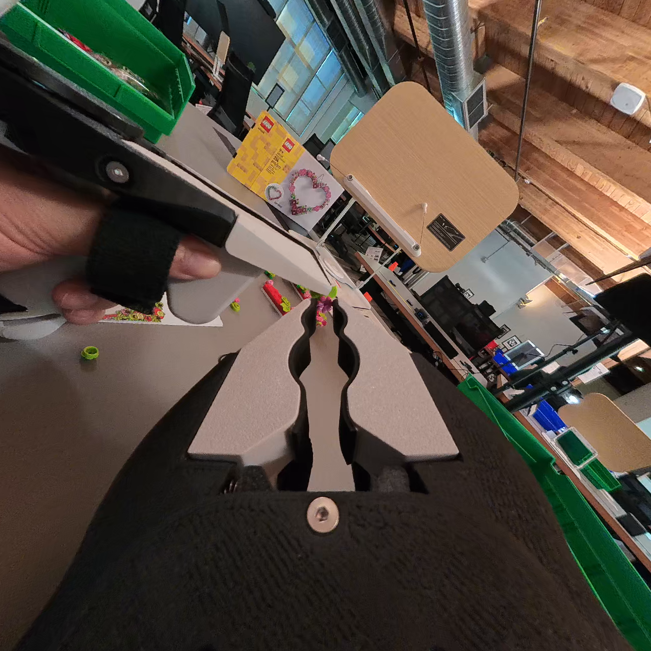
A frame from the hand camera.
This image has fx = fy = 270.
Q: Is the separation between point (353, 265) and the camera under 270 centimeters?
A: No
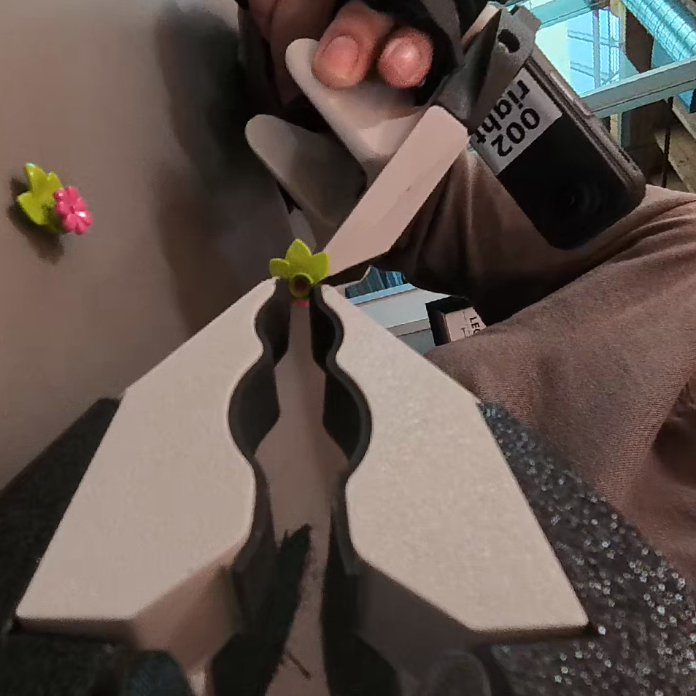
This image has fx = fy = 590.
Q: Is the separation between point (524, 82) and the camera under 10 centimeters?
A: No
